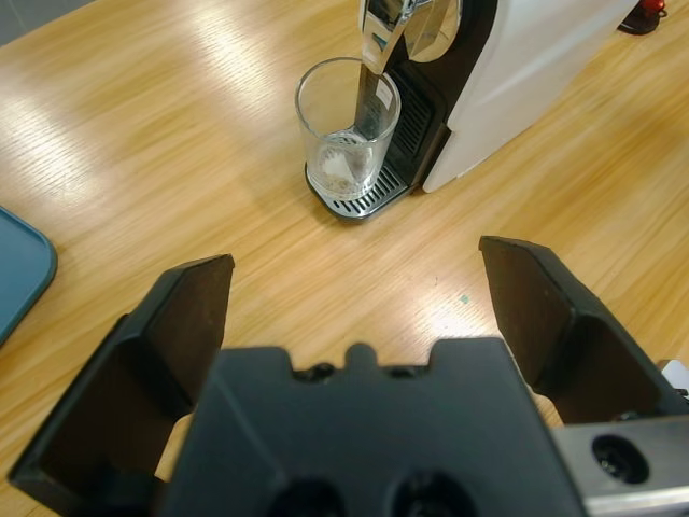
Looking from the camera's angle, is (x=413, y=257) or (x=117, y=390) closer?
(x=117, y=390)

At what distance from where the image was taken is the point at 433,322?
298 mm

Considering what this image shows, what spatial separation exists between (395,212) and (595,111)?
0.290 m

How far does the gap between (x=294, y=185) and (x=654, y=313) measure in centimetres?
38.7

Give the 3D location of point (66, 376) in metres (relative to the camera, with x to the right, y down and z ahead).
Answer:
(-0.234, 0.080, 0.258)

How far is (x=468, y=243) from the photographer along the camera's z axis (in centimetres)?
32.1

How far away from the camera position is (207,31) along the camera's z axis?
35.6 cm

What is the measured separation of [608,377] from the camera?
0.071m

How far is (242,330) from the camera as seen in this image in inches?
11.03

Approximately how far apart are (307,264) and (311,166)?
8.8cm

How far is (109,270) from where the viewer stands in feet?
0.924

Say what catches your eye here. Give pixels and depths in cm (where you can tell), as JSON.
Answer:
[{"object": "spout", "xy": [388, 21], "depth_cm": 16.9}, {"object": "clear glass", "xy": [347, 129]}]

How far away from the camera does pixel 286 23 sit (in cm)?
36.9

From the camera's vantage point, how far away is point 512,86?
21.6cm

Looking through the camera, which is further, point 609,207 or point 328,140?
point 609,207

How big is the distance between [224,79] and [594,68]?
0.453 meters

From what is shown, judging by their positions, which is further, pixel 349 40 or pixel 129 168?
pixel 349 40

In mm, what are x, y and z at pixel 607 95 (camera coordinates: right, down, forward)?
(318, -228, 388)
